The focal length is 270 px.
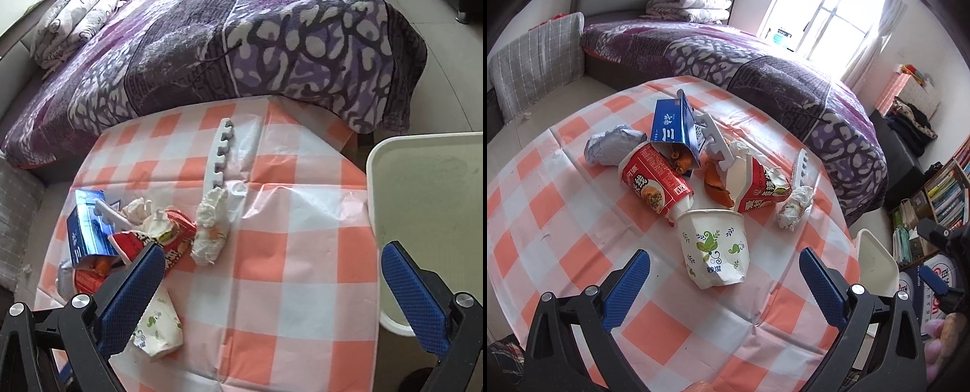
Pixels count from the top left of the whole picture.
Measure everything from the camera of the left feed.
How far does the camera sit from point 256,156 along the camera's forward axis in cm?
35.1

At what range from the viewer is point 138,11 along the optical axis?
0.966m

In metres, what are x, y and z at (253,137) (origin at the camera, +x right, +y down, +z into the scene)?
(0.017, -0.082, 0.371)

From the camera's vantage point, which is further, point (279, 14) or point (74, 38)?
point (74, 38)

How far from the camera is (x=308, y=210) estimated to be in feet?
0.922

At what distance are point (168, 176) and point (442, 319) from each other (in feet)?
1.241

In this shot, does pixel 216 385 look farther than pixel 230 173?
No

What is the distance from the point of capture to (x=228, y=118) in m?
0.391

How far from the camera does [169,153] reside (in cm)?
41.6

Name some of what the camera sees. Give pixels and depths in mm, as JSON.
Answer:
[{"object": "white bin", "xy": [461, 218], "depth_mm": 354}, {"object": "tissue", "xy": [212, 227], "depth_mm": 293}]

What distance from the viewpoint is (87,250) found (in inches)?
12.62

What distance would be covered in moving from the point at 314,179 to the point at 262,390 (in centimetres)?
24.7

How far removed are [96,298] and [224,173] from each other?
0.923 feet

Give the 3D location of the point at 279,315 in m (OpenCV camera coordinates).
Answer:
(0.035, 0.119, 0.244)

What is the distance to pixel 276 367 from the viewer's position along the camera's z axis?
0.720 ft

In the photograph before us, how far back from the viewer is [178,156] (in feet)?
1.322

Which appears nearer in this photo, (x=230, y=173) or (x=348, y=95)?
(x=230, y=173)

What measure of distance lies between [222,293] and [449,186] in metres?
0.349
